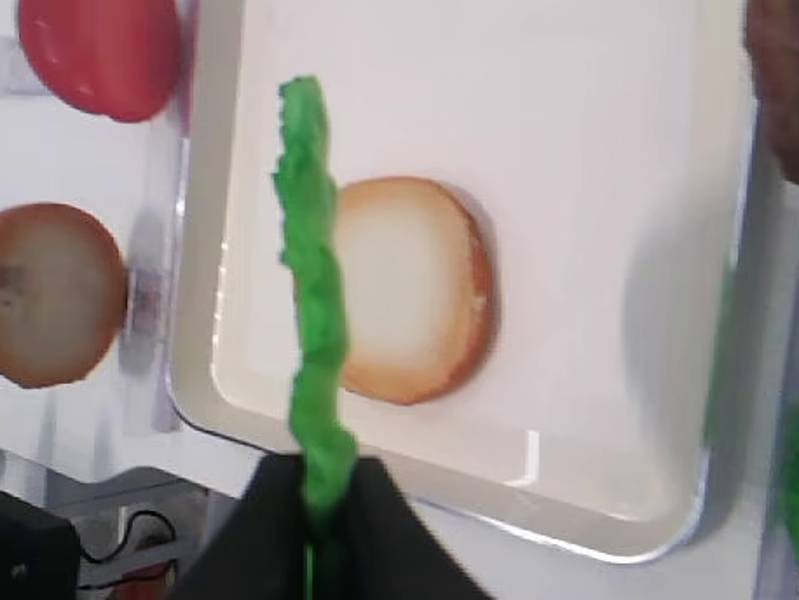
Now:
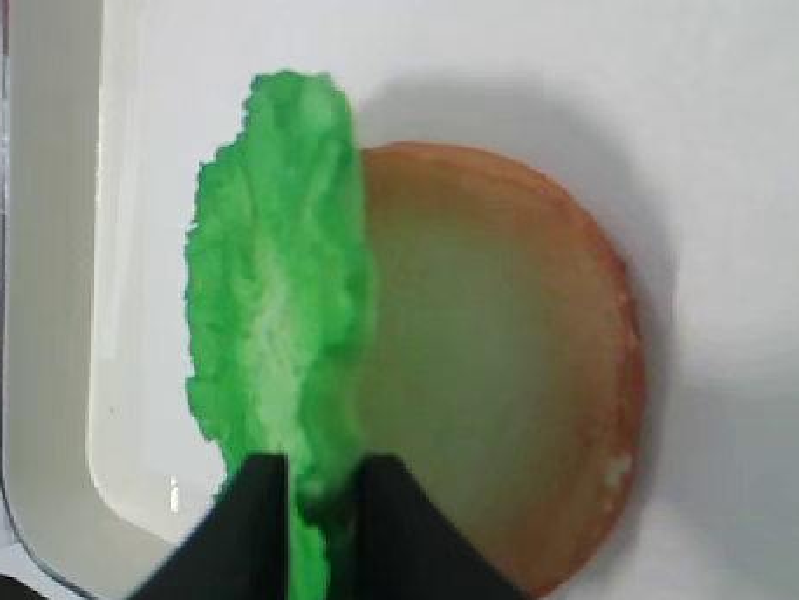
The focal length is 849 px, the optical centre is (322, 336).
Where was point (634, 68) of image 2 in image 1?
[508, 129]
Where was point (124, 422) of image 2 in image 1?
[237, 346]
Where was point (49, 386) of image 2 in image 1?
[195, 322]
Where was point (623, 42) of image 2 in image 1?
[503, 118]
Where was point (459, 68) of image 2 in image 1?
[430, 132]
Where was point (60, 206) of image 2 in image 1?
[209, 217]
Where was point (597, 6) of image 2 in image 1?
[492, 102]
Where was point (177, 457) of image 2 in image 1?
[270, 361]
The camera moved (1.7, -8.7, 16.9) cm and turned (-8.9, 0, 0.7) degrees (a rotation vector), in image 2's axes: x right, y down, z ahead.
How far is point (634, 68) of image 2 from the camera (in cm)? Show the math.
Same point in image 1: (508, 129)
Lens distortion: small
Corrected for the turn = (508, 129) rotated by (8.9, 0, -0.7) degrees = (514, -20)
Parallax in x = 514 − 634 = -120 px
Pixels from centre = 514 − 322 = 192 px
Depth = (focal length × move right − pixels from centre × move ahead) ÷ parallax = (849 × 1.7 − 192 × 16.9) ÷ (-120) = (1443.3 − 3244.8) ÷ (-120) = -1801.5 ÷ (-120) = 15.0 cm
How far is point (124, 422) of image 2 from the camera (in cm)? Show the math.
Same point in image 1: (237, 346)
Lens distortion: small
Corrected for the turn = (237, 346) rotated by (8.9, 0, -0.7) degrees = (235, 214)
Parallax in y = 214 − 422 = -208 px
Pixels from centre = 214 − 336 = -122 px
Depth = (focal length × move down − pixels from centre × move ahead) ÷ parallax = (849 × (-8.7) − (-122) × 16.9) ÷ (-208) = (-7386.3 − (-2061.8)) ÷ (-208) = -5324.5 ÷ (-208) = 25.6 cm
